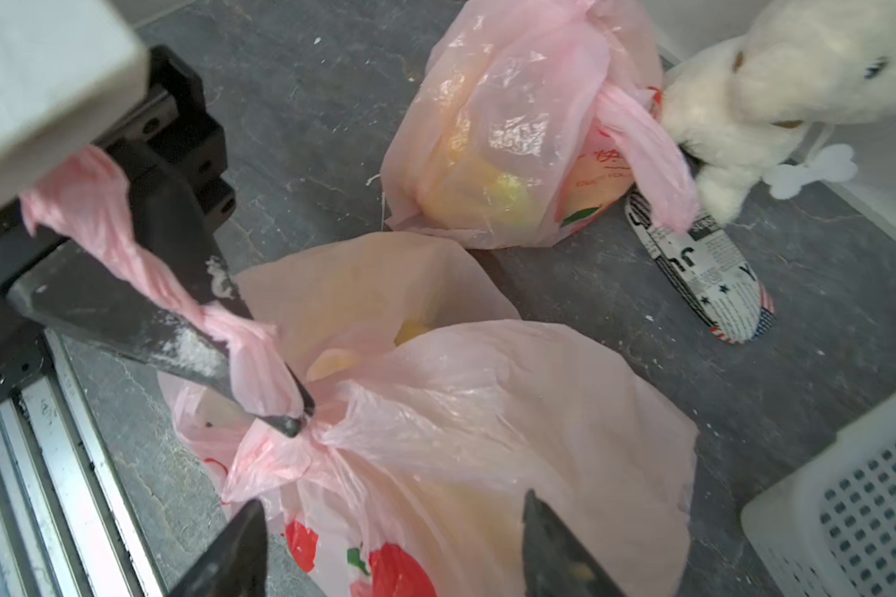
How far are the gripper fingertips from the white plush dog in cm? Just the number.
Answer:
36.6
